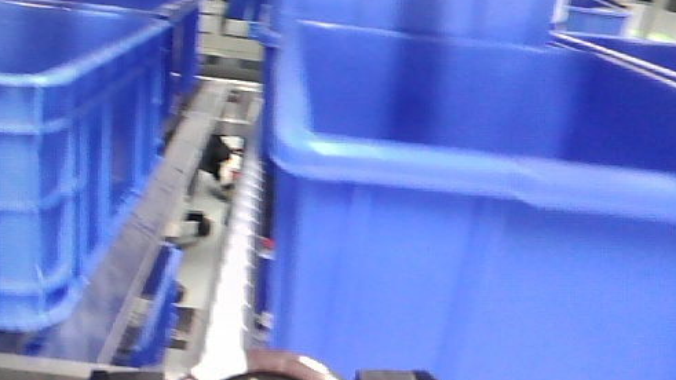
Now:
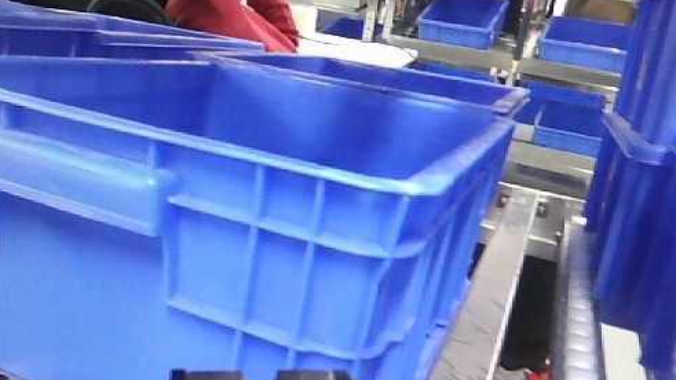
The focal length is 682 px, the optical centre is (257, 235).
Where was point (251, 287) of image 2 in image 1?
out of view
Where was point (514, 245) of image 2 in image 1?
[199, 126]
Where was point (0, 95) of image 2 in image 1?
out of view
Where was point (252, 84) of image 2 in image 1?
out of view
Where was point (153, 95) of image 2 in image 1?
out of view
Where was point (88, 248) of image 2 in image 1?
out of view
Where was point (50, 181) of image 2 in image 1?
out of view
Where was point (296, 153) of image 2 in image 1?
out of view
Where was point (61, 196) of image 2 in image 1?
out of view
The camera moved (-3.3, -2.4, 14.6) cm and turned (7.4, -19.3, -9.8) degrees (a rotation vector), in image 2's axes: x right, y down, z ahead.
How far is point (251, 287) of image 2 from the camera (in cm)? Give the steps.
In image 1: out of view, so can't triangulate
Depth by eye ≈ 29.4 cm
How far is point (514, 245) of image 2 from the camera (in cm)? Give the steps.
In image 1: (199, 126)
Lens distortion: small
Without the rotation = (199, 126) rotated by (-7.4, 19.3, 9.8) degrees = (444, 225)
Disparity in x = 444 - 514 = -70 px
Pixels from centre = 444 - 257 = 187 px
Depth = (focal length * move right - pixels from centre * move ahead) / disparity = (682 * (-3.3) - 187 * 14.6) / (-70) = (-2250.6 - 2730.2) / (-70) = -4980.8 / (-70) = 71.2 cm
